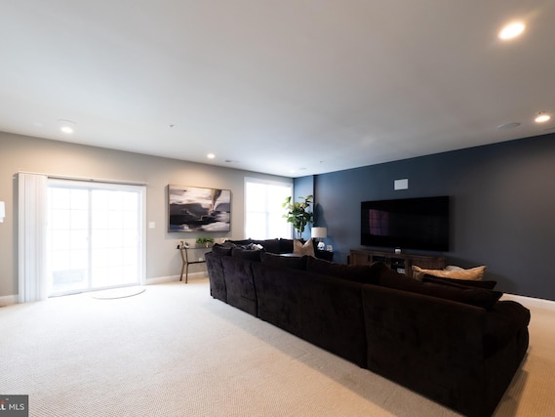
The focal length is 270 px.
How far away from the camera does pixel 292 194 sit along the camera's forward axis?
8.42 meters

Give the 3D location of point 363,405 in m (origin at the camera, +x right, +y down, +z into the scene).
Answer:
(0.62, 1.42, 1.99)

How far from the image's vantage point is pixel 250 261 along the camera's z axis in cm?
378

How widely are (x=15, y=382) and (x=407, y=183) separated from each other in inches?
255

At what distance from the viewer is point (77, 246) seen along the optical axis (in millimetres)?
4947

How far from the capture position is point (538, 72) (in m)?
2.50

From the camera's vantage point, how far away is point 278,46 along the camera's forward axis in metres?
2.15

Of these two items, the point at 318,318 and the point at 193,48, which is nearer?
the point at 193,48

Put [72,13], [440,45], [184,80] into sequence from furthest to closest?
[184,80], [440,45], [72,13]

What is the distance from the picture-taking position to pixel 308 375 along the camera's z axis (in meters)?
2.37

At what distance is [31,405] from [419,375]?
9.30 feet

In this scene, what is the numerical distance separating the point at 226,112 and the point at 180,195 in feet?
10.2

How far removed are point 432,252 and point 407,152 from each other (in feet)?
6.68

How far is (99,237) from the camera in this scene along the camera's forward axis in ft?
17.0

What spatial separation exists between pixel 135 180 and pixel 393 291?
5.19m

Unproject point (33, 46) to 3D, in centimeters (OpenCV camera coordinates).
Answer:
(-193, -128, 214)

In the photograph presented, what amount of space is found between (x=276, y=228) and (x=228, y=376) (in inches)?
229

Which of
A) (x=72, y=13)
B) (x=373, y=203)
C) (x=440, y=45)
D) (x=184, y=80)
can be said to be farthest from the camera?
(x=373, y=203)

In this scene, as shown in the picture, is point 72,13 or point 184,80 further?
point 184,80

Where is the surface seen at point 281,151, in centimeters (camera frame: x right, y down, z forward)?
(7, -111, 540)

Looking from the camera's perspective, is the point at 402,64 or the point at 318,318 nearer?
the point at 402,64

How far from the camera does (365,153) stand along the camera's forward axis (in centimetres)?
550

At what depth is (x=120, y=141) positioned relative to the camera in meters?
4.74
